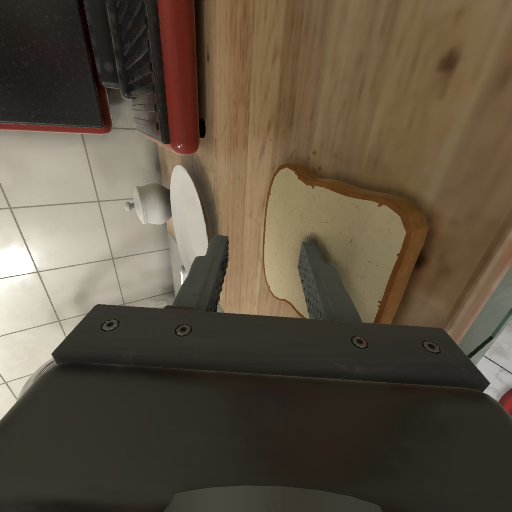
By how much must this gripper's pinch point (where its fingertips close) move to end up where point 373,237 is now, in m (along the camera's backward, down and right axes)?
(0.045, -0.006, 0.052)

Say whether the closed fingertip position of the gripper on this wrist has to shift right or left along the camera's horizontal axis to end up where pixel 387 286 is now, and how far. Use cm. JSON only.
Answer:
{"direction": "right", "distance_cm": 5.8}

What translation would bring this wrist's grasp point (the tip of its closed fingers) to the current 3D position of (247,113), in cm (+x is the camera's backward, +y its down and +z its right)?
(-5.3, -12.3, -1.3)

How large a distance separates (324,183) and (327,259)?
0.147 ft

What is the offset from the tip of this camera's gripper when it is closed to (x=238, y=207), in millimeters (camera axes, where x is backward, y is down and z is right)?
(-104, -50, -25)

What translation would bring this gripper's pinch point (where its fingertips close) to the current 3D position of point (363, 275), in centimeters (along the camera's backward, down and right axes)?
(3.5, 1.3, 5.1)

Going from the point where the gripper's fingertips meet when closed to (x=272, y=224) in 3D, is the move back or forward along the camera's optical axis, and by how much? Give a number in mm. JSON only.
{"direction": "forward", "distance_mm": 30}

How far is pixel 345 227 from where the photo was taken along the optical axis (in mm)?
133

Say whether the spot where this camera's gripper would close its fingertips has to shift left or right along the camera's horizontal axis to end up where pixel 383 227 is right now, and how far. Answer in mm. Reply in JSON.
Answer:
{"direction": "right", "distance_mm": 54}

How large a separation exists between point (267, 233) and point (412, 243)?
0.114 m

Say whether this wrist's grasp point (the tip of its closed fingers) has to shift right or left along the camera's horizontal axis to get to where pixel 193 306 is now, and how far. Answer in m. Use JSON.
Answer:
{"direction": "left", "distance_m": 0.030}

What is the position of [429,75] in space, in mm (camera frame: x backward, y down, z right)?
(-98, -72, 70)

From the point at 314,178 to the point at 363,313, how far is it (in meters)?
0.086

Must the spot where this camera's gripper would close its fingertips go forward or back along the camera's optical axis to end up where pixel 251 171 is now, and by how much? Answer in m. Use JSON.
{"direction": "forward", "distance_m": 0.066}

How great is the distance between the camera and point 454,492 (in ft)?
0.137

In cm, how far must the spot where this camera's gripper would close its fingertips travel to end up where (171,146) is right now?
20.6

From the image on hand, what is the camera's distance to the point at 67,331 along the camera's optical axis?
653 millimetres

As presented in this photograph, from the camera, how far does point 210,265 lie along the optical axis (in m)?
0.124

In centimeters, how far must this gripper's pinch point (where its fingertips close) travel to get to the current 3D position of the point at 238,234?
12.3

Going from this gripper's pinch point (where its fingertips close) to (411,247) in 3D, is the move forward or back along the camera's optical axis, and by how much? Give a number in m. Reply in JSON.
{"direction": "back", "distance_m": 0.057}
